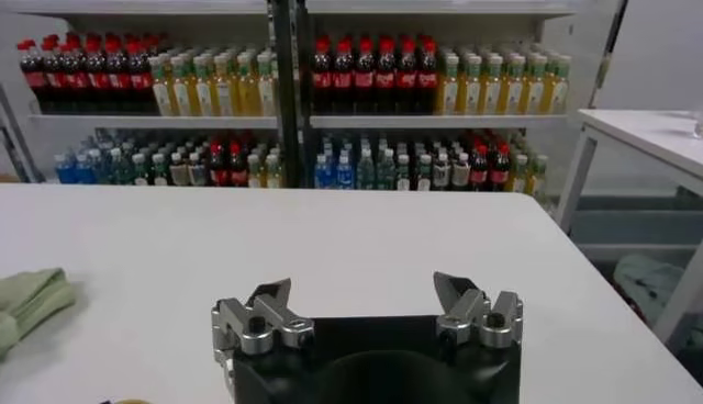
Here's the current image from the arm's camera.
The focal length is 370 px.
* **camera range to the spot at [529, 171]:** 133.7 cm
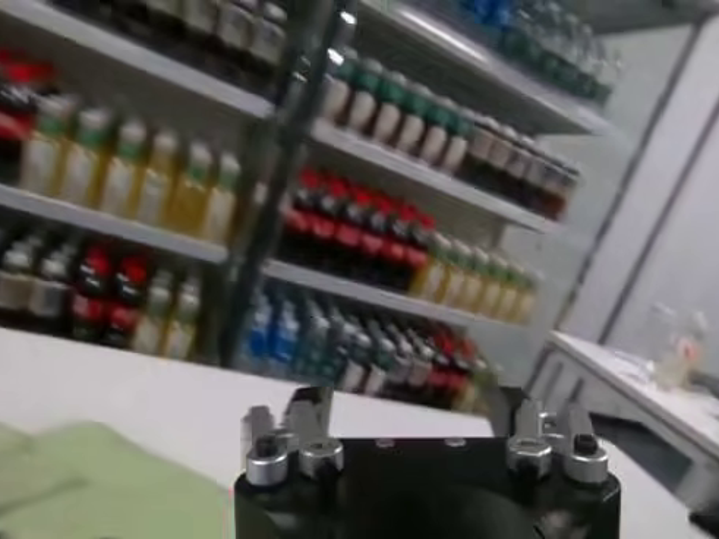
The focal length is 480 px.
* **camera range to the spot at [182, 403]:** 42.7 cm
